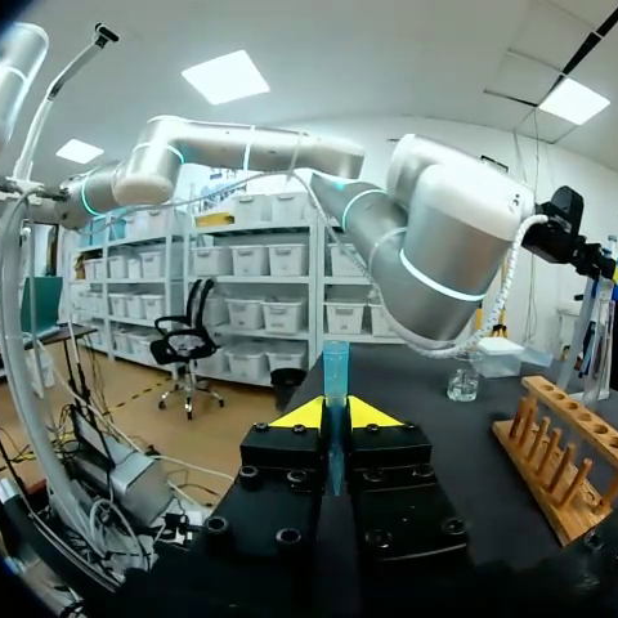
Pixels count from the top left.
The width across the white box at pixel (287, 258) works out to twenty-nine centimetres.
